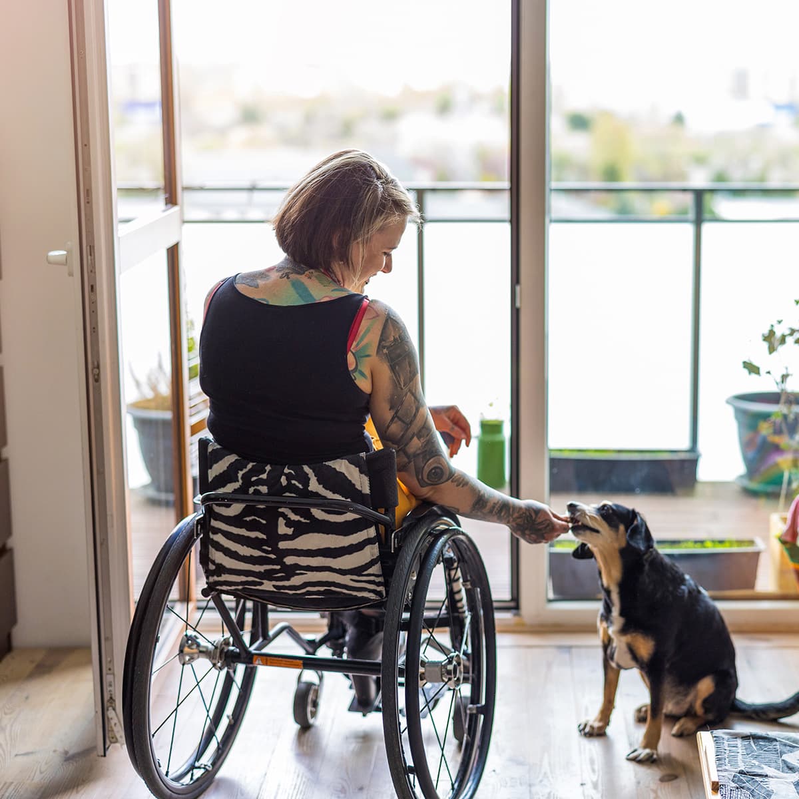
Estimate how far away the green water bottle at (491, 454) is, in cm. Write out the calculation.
Edge pixels: (491, 419), (491, 487)
True size ≈ 19.2 cm
Size in pixels = 487 - 419 = 68 px
Focal length ≈ 1050 px
Depth = focal length × true size / size in pixels = 1050 × 19.2 / 68 = 296.5 cm
